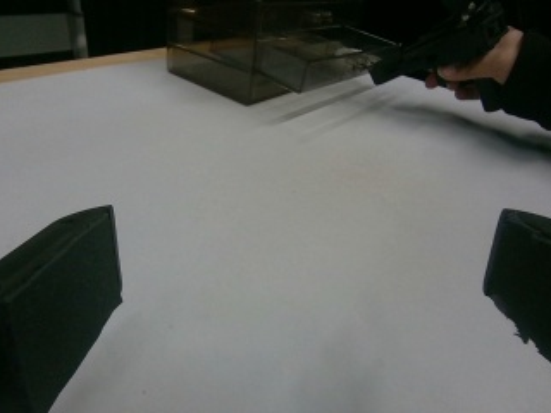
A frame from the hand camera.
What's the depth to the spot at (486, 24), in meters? Roughly 0.37 m from the viewpoint.
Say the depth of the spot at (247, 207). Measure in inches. Estimated at 10 in.
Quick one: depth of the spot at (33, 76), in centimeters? I'd say 38 cm.
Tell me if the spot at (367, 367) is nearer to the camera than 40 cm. yes
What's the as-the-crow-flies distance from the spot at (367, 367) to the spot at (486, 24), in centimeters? Just about 36 cm.
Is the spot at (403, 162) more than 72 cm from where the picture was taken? no
